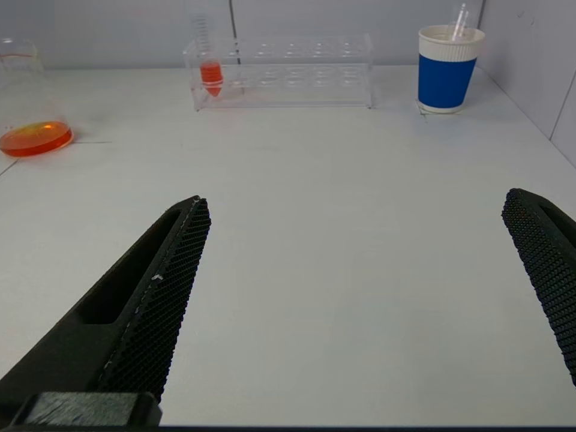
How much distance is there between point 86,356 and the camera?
0.244 ft

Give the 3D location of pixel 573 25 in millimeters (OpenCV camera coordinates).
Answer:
(292, -195, 372)

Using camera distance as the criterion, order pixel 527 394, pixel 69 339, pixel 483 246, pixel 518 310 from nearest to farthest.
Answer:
pixel 69 339 < pixel 527 394 < pixel 518 310 < pixel 483 246

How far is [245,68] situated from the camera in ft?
2.021

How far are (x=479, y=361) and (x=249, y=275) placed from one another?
164mm

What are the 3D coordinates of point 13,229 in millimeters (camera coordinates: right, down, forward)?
(-233, 12, 356)

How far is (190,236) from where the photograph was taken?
11.5cm

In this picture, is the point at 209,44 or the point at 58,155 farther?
the point at 209,44

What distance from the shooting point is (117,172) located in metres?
0.422

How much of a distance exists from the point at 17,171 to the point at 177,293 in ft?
1.382

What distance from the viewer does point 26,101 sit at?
436 mm

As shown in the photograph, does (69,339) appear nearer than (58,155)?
Yes

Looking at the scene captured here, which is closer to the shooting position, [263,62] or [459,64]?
[459,64]

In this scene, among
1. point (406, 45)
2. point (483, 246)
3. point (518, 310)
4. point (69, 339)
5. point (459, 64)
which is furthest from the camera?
point (406, 45)

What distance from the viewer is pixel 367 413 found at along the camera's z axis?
20.5 cm

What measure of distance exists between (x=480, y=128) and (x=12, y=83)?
508 millimetres

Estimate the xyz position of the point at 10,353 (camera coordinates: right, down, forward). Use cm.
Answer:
(-17.0, 8.5, 25.6)

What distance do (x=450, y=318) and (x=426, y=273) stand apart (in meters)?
0.042

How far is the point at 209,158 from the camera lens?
0.433m

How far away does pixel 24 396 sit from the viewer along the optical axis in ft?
0.226

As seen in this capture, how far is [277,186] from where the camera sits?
0.381m

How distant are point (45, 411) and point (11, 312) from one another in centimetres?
26.6

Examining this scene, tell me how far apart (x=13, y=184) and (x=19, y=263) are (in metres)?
0.133
